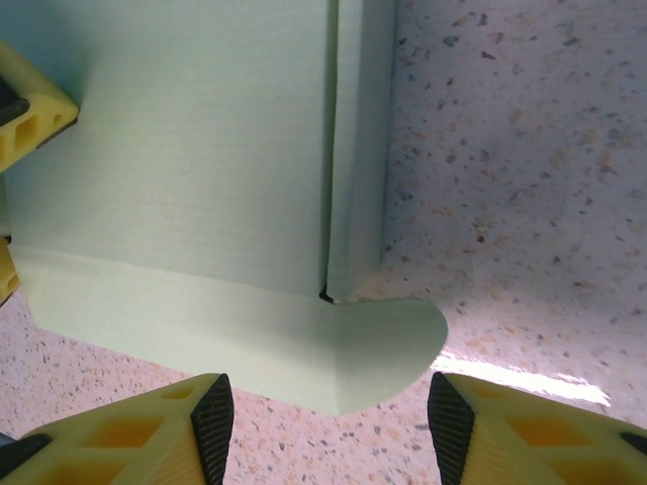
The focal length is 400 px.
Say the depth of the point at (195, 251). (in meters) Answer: approx. 0.127m
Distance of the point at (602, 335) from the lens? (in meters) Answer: approx. 0.115m
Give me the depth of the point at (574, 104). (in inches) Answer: approx. 4.3in
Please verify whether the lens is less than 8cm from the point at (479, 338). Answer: nope
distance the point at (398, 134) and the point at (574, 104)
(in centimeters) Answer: approx. 5.0cm
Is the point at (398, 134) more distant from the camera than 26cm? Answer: nope
